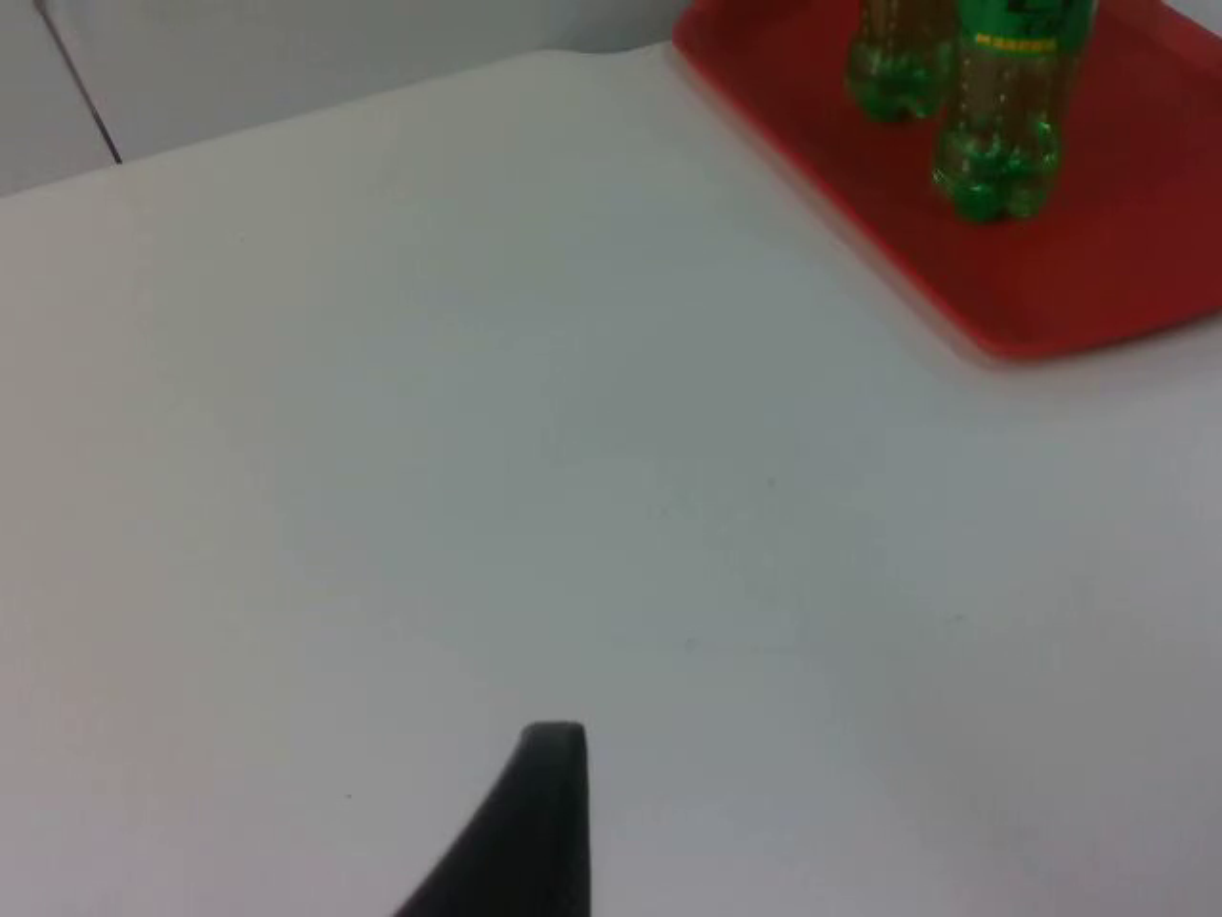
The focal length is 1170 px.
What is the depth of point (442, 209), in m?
0.648
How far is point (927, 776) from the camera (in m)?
0.410
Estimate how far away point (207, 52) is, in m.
0.677
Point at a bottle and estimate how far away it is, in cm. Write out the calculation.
Pixel: (993, 134)
Edges: (947, 97), (1062, 116)
Apparent size = √((1062 - 947)² + (116 - 97)²) = 117 px
Actual size ≈ 5.5 cm
Depth = focal length · actual size / apparent size = 1170 · 5.5 / 117 = 55.0 cm
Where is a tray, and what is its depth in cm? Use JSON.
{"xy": [1070, 308], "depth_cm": 54.9}
